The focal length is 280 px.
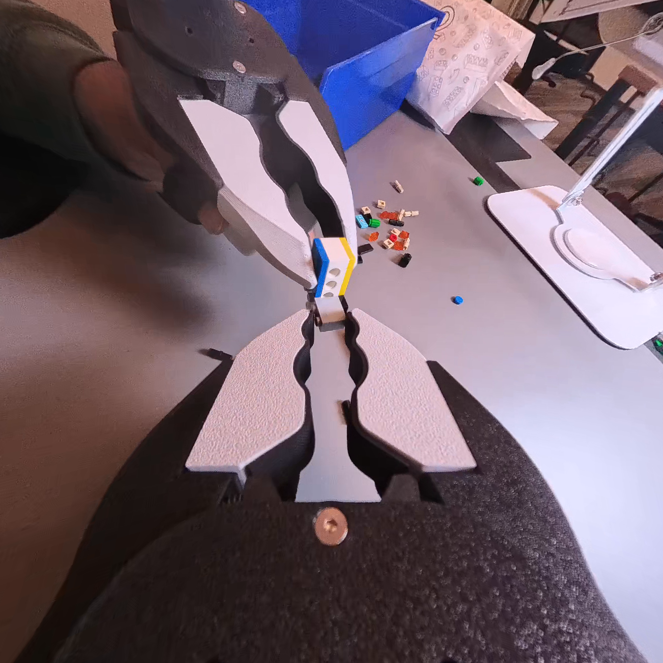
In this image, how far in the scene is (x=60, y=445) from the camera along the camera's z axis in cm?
15.2

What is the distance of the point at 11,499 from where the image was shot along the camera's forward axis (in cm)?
13.8

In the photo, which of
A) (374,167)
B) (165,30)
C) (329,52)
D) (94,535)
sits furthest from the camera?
(329,52)

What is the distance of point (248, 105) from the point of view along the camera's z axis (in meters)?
0.145

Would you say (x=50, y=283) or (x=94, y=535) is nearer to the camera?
(x=94, y=535)

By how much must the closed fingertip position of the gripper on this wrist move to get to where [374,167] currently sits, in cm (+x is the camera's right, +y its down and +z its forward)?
(5.3, -19.0, 19.2)

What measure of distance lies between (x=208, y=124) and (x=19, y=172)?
8.00 inches

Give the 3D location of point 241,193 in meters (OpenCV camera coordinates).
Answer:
(-0.038, -0.059, 0.119)

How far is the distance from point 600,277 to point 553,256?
0.056m

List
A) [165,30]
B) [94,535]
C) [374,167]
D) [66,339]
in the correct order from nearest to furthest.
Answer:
1. [94,535]
2. [165,30]
3. [66,339]
4. [374,167]

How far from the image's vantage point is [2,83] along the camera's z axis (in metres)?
0.169

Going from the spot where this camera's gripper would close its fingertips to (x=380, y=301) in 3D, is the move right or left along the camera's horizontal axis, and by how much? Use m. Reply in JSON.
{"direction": "right", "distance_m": 0.043}

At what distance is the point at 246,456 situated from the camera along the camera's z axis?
2.56 inches

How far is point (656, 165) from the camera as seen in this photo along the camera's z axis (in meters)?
2.358

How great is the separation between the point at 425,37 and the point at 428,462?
471 millimetres

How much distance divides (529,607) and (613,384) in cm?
31.1

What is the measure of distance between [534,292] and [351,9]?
1.450ft

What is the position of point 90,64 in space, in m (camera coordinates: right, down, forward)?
(-0.139, -0.154, 0.160)

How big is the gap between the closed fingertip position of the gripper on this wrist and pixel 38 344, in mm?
186

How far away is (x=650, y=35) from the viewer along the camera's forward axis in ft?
0.701

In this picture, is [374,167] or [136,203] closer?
[136,203]

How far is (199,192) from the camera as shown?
0.433 ft

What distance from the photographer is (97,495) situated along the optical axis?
14.6 cm

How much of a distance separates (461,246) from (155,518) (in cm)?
32.7

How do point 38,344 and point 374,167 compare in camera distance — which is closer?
point 38,344

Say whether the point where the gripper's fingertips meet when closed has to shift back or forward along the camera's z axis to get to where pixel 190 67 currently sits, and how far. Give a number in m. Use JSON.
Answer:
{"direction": "back", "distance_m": 0.025}

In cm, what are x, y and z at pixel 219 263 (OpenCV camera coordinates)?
(-9.2, -5.6, 22.8)
